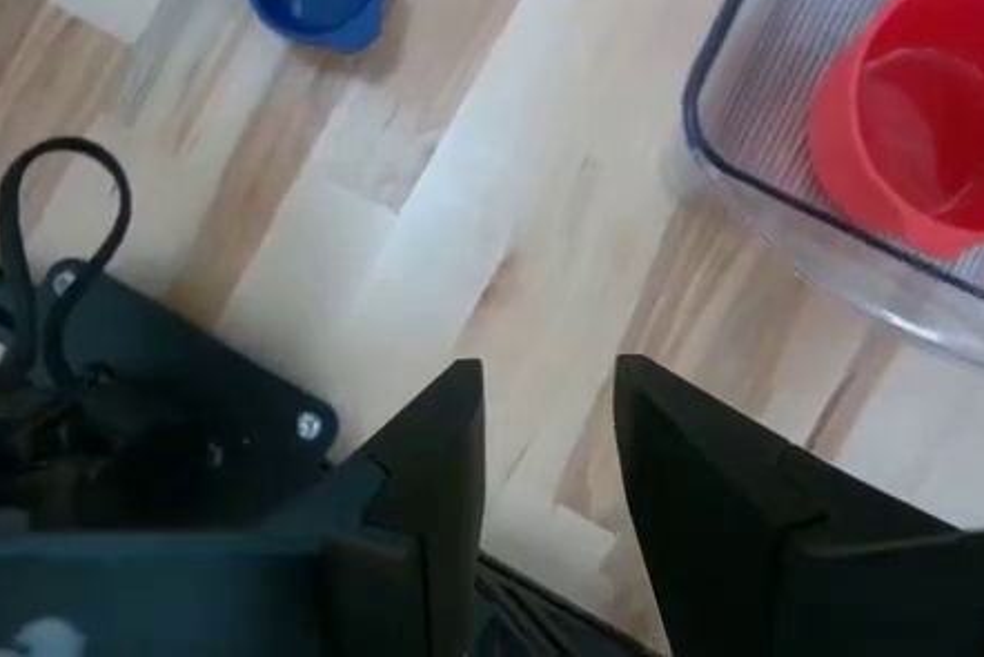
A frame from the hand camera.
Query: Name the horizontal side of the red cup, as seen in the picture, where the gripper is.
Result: left
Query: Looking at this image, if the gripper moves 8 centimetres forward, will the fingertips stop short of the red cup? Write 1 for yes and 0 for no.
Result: 1
